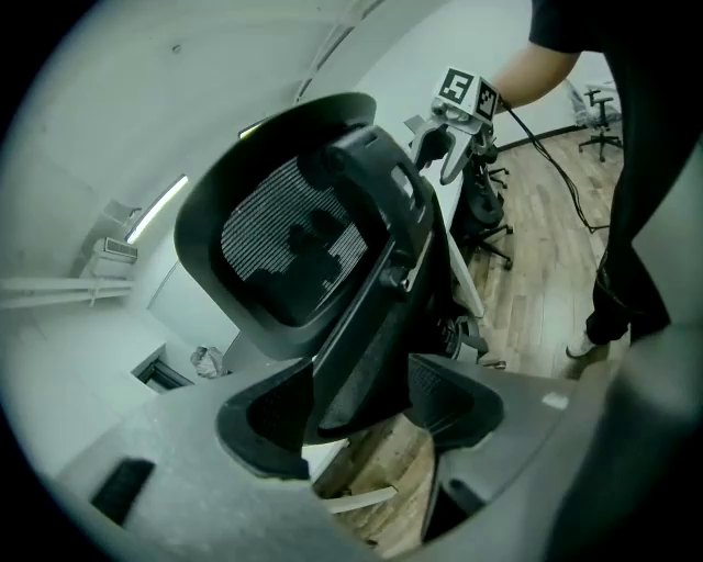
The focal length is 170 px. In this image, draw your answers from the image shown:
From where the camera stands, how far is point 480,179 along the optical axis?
0.74 meters

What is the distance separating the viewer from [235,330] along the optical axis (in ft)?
7.74

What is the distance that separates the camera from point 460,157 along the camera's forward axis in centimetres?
20.2

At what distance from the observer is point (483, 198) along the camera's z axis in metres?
0.77

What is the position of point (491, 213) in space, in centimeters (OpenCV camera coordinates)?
(80.7, -39.0, 77.4)

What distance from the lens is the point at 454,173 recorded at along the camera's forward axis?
224 millimetres

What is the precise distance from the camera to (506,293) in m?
0.85

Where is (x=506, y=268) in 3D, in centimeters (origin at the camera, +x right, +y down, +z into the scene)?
(108.8, -8.0, 93.6)

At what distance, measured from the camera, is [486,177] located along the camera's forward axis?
712 millimetres

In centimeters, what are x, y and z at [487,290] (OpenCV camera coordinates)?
(92.8, 7.6, 97.8)

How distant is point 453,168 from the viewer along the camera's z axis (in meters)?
0.22

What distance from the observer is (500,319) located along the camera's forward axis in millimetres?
804
